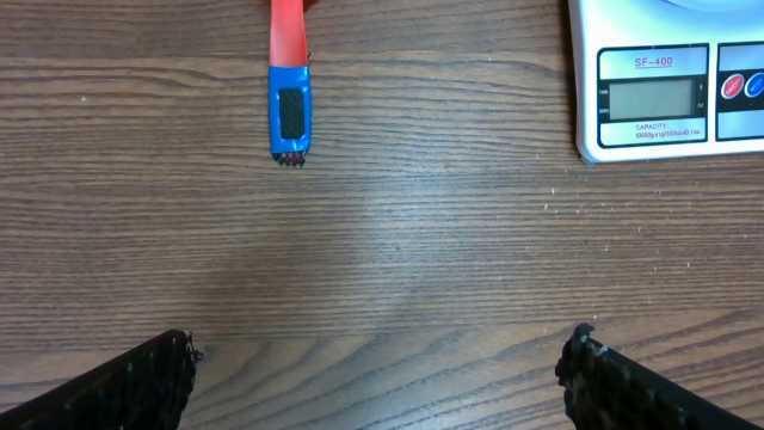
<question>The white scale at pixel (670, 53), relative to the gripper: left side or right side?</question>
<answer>Right, no doubt.</answer>
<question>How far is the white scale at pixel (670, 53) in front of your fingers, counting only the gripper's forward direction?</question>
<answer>16.6 centimeters forward.</answer>
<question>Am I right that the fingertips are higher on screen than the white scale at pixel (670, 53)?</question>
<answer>No.</answer>
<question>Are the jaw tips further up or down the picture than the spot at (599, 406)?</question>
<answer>In the picture, the jaw tips appear further up.</answer>
